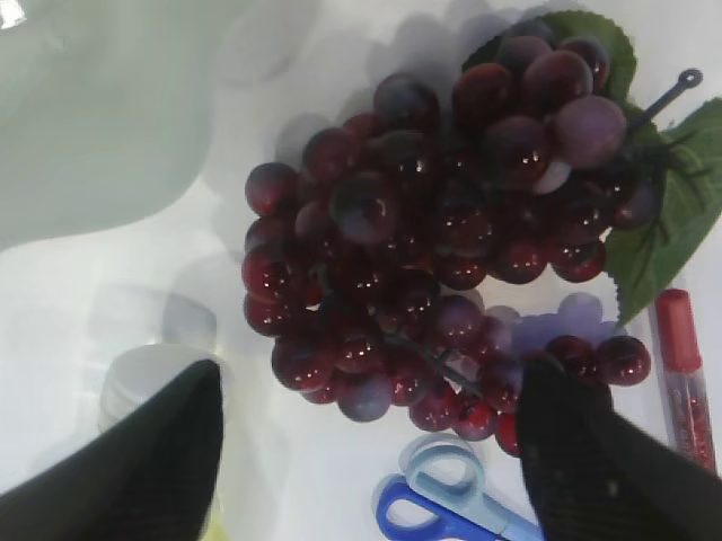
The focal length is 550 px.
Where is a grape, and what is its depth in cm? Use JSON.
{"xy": [590, 126], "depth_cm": 13.6}
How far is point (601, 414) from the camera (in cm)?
9.4
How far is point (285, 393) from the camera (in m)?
0.221
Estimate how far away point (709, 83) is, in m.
0.205
